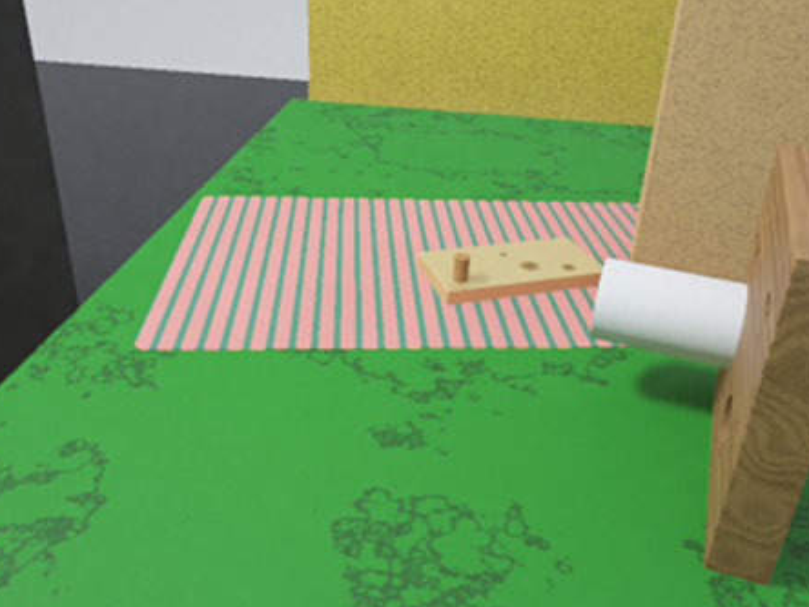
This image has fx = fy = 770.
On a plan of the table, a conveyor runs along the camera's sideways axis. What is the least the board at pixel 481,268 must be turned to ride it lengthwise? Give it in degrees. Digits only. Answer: 18
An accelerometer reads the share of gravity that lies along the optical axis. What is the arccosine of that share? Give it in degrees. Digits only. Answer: 61
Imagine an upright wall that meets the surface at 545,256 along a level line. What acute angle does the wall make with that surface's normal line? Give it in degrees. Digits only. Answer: 1
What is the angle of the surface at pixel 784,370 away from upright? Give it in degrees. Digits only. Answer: 0
